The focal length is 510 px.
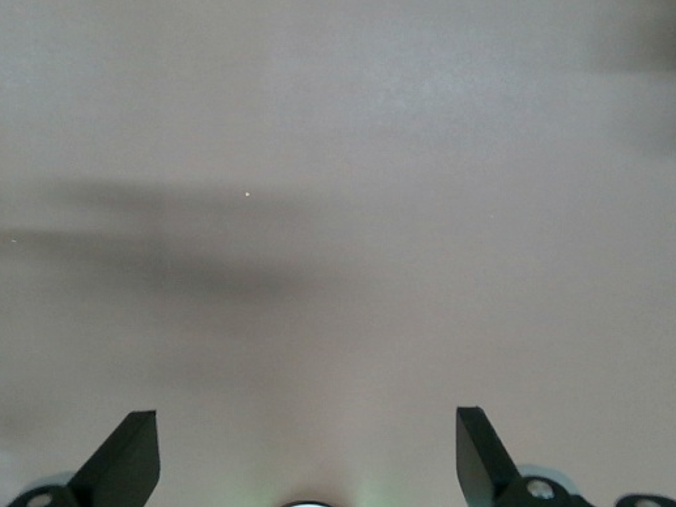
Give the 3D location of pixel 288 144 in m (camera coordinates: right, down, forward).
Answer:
(-0.062, -0.137, 0.628)

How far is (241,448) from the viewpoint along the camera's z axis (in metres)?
0.737

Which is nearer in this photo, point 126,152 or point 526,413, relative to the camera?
point 126,152

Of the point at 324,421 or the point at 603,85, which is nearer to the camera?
the point at 603,85

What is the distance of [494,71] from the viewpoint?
60.0cm

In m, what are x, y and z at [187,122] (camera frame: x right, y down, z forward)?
(-0.187, -0.164, 0.623)

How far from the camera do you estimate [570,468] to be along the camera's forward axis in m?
0.735

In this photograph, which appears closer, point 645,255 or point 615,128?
point 615,128

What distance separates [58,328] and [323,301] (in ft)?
1.205

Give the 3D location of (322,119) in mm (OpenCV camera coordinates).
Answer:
(-19, -166, 619)

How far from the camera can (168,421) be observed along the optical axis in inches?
28.68

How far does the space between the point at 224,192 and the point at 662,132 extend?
1.814 feet

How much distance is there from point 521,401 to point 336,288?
1.003ft

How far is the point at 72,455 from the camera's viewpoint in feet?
2.448

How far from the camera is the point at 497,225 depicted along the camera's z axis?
64.7 cm

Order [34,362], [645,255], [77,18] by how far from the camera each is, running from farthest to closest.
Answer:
[34,362], [645,255], [77,18]

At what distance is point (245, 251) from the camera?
663mm

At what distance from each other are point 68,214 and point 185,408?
12.12 inches

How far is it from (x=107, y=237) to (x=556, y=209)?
0.582 m

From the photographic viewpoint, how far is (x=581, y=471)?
0.736 m

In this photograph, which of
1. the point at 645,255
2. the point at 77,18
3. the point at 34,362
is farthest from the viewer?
the point at 34,362

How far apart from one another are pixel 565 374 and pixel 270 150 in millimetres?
500

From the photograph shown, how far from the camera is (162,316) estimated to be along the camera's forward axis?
689mm
